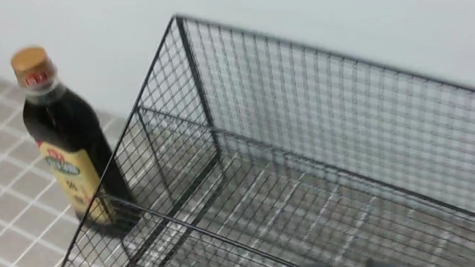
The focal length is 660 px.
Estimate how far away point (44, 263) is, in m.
0.77
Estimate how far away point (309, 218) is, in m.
0.77
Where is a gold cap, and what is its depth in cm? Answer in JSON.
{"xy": [34, 68], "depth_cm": 58.3}
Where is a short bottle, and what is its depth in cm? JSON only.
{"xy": [60, 118], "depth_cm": 61.1}
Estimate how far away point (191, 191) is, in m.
0.81
